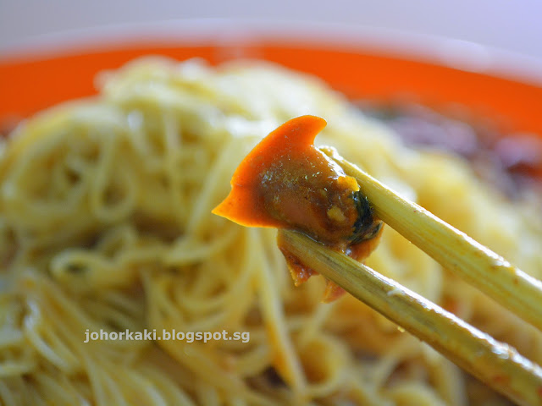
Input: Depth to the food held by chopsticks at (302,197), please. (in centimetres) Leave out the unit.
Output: 13.7
